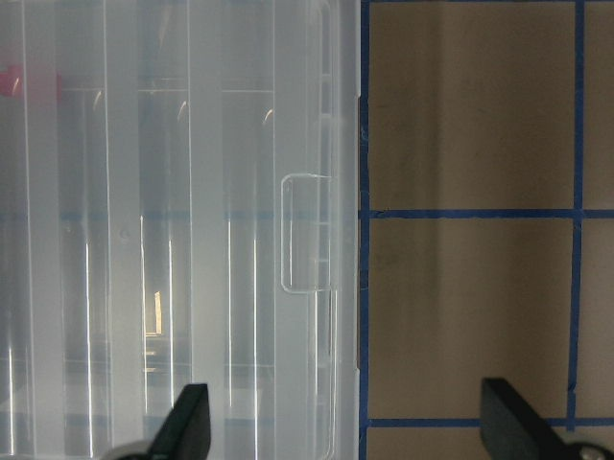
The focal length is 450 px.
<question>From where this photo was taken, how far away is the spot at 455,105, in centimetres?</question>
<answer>around 49.2 cm</answer>
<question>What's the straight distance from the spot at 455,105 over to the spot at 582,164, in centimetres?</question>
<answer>around 15.7 cm</answer>
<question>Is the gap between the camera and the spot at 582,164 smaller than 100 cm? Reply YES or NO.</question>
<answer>YES</answer>
